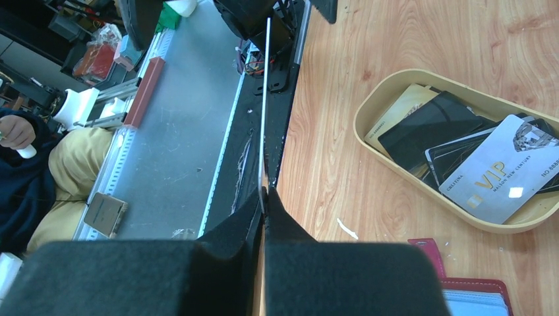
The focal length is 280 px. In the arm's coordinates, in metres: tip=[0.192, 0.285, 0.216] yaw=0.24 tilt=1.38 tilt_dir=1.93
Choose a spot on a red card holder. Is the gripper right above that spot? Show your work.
Red card holder: pixel (486, 286)
Where the gripper would land: (369, 248)
Error right in the picture ≈ 0.094 m
Error up in the picture ≈ -0.040 m
Picture right, in the arm's axes = (cos(yaw), sin(yaw)) = (cos(0.24), sin(0.24)) = (0.971, 0.238)
Picture up, in the arm's axes = (-sin(yaw), cos(yaw)) = (-0.238, 0.971)
Move = error right × picture right + error up × picture up = 0.094 × (0.971, 0.238) + (-0.040) × (-0.238, 0.971) = (0.101, -0.016) m
Goal = tip + move = (0.192, 0.285) + (0.101, -0.016) = (0.293, 0.269) m
Length of the move = √(0.101² + (-0.016)²) = 0.102 m
Lined up (within 0.02 m)? 0.102 ≥ 0.02, so no
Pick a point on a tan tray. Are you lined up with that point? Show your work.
Tan tray: pixel (490, 106)
Where the gripper would land: (369, 248)
Error right in the picture ≈ 0.138 m
Error up in the picture ≈ 0.110 m
Picture right, in the arm's axes = (cos(yaw), sin(yaw)) = (cos(0.24), sin(0.24)) = (0.971, 0.238)
Picture up, in the arm's axes = (-sin(yaw), cos(yaw)) = (-0.238, 0.971)
Move = error right × picture right + error up × picture up = 0.138 × (0.971, 0.238) + 0.110 × (-0.238, 0.971) = (0.108, 0.140) m
Goal = tip + move = (0.192, 0.285) + (0.108, 0.140) = (0.300, 0.425) m
Length of the move = √(0.108² + 0.140²) = 0.177 m
Lined up (within 0.02 m)? 0.177 ≥ 0.02, so no
